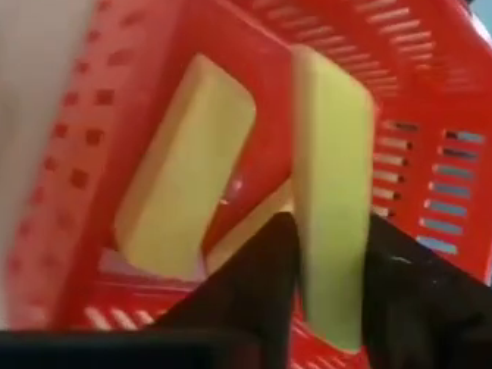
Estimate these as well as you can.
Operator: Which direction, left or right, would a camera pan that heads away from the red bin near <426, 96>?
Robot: left
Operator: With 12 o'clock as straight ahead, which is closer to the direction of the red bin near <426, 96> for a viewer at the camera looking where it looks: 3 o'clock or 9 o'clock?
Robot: 3 o'clock
